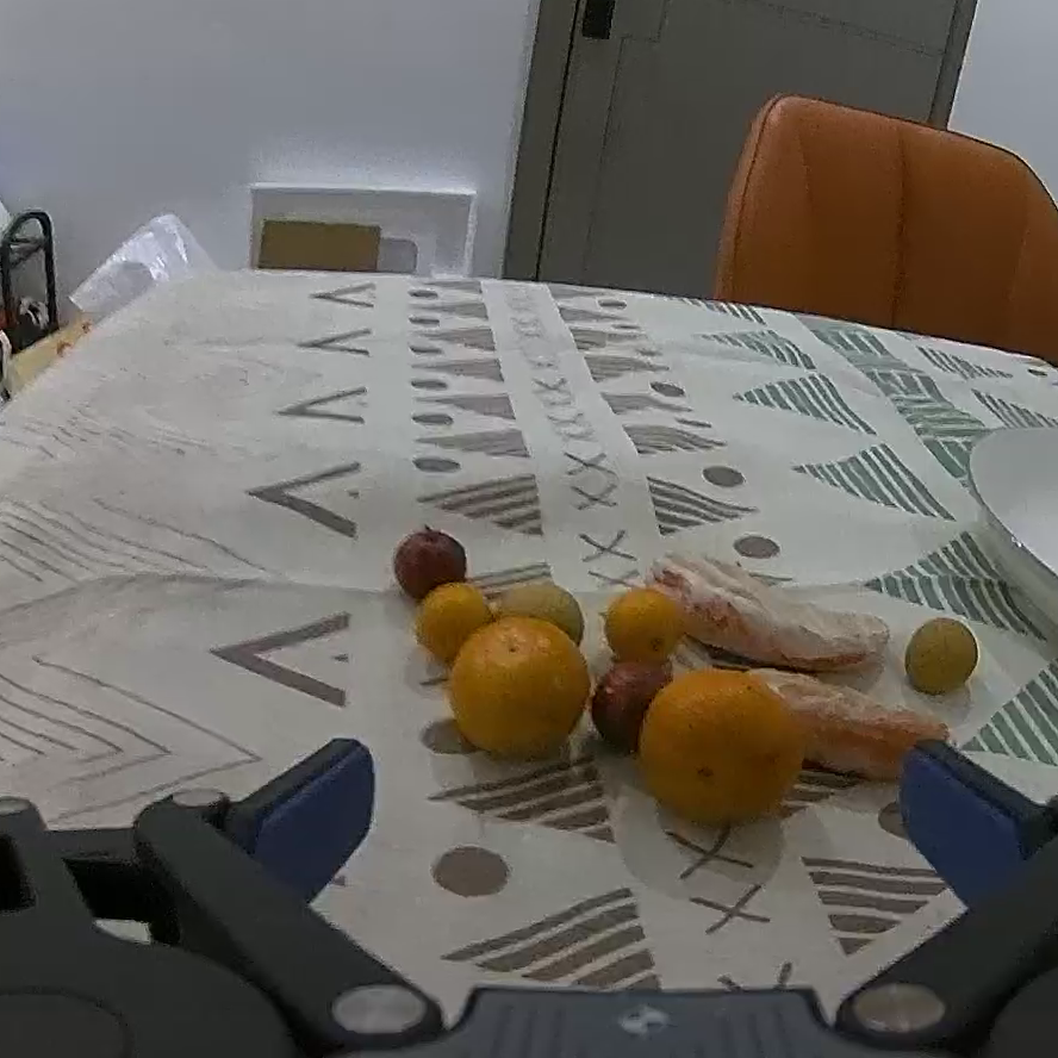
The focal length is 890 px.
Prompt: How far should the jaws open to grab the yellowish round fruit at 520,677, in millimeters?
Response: 37 mm

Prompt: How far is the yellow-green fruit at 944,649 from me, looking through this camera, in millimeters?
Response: 292 mm

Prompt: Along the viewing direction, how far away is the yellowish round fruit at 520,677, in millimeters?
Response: 231 mm

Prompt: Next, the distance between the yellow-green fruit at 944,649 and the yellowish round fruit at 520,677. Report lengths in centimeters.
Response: 15.0 cm

